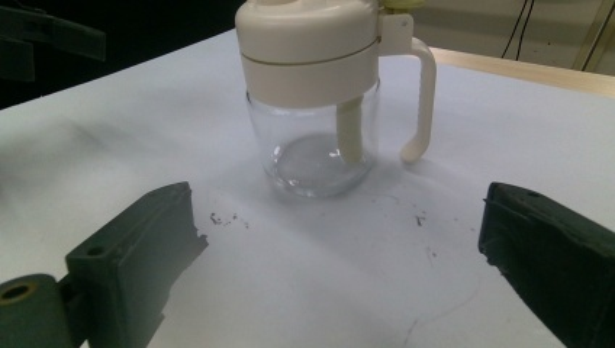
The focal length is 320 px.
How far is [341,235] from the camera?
0.187 meters

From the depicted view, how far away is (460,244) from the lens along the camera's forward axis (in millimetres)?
173

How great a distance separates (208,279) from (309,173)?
86 mm

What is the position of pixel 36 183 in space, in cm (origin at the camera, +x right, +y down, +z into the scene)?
(-22.3, 0.7, 25.8)

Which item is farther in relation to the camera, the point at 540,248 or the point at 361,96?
the point at 361,96

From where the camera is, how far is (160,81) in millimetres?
403

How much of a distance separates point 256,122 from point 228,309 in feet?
0.349

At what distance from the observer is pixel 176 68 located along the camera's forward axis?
436 millimetres

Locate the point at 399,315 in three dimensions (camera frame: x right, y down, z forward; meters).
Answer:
(0.044, 0.066, 0.147)

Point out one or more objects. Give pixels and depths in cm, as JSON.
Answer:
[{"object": "handle", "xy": [421, 102], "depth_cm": 19.7}, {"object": "cream lid", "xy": [308, 44], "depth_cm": 14.6}]

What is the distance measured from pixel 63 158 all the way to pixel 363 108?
274 millimetres

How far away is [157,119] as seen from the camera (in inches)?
12.78

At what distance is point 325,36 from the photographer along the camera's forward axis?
0.145 m

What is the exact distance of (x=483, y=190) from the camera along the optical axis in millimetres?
201

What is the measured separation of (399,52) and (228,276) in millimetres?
155

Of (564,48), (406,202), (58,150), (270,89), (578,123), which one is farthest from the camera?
(564,48)

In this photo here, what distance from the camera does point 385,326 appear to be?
5.67 inches

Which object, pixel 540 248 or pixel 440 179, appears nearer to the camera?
pixel 540 248
